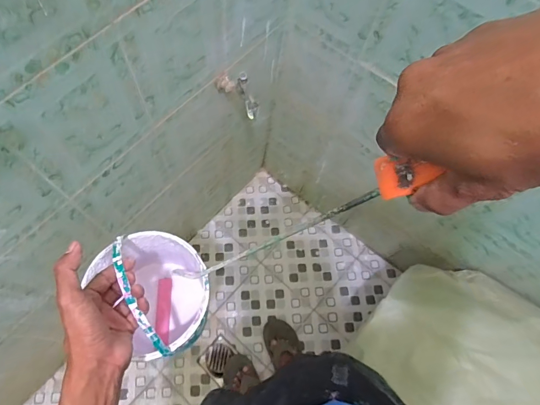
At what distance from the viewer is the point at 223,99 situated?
0.838 m

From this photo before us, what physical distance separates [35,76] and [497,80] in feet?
1.533

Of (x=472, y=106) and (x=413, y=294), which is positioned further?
(x=413, y=294)

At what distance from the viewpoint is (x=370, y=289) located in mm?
1361

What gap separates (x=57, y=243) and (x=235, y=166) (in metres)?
0.674

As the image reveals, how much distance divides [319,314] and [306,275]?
0.471 feet

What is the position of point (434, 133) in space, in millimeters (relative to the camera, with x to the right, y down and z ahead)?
(69, -29, 161)

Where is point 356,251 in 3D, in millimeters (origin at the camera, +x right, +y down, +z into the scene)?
(320, 186, 1408)

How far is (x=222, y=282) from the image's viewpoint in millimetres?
1322

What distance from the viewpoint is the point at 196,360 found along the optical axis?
1216 mm

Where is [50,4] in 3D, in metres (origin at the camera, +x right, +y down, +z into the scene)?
(-0.238, -0.214, 0.374)

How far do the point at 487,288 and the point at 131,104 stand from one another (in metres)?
1.002

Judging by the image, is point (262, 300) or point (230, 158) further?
point (262, 300)

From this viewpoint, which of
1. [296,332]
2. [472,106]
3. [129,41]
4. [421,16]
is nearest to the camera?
[472,106]

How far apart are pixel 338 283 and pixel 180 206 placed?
657 mm

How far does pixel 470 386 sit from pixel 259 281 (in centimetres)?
69.5

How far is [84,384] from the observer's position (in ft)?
0.945

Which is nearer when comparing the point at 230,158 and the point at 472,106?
the point at 472,106

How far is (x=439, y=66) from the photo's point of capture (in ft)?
0.546

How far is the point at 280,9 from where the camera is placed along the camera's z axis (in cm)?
78.0

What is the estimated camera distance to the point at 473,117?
148 mm

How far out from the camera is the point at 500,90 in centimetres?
14.1

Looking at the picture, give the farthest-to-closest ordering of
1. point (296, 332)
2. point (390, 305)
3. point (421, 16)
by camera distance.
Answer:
point (296, 332) → point (390, 305) → point (421, 16)
